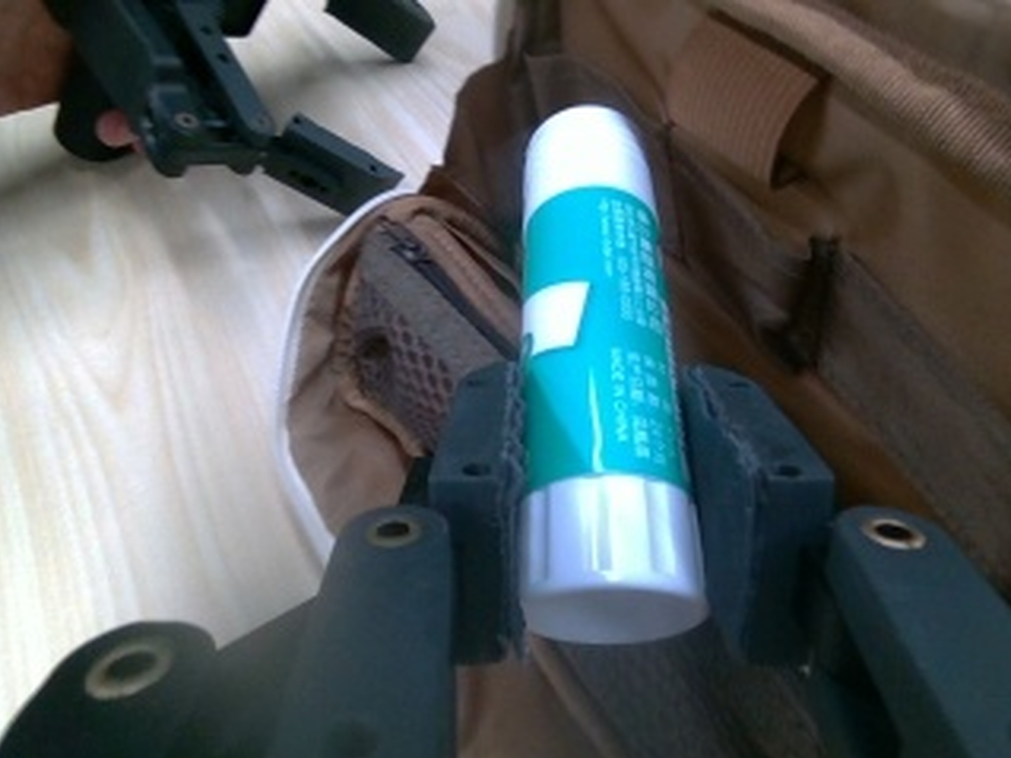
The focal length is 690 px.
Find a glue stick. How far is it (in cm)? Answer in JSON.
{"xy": [610, 540], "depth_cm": 8.4}
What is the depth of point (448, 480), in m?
0.074
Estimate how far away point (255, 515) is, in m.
0.188
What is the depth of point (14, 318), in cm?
24.1
